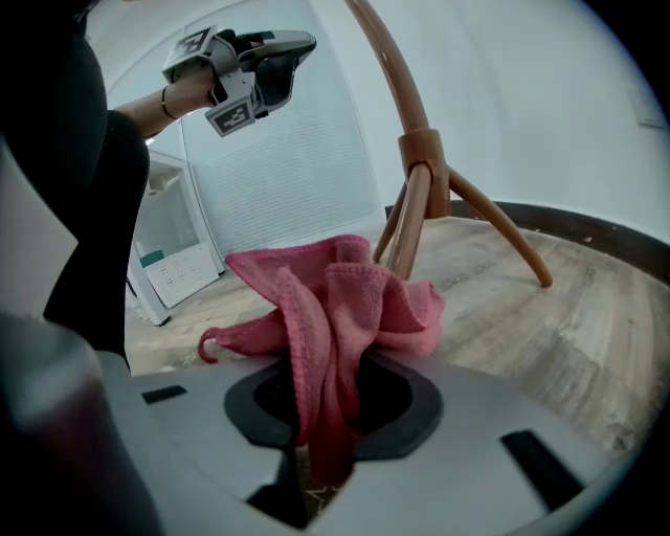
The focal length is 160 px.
In this picture, how far from the camera is the pink cloth at x=332, y=298? Measure in inches. Round it. Format: JSON

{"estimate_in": 4}

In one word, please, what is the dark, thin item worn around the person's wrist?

Bracelet

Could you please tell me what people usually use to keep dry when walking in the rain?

An umbrella

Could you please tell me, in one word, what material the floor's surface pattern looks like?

Wood

How much distance lies between the pink cloth at x=332, y=298 and pixel x=304, y=140, point to point? Measure in inches. Round it. Format: JSON

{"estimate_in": 38}

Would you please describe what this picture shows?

A gripper holds a crumpled pink cloth in a room with a brown-legged stand, while a person in dark clothing holds another gripper device with black-and-white markers.

Of pixel x=382, y=190 and pixel x=458, y=192, is the latter farther from the camera? Format: JSON

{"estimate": false}

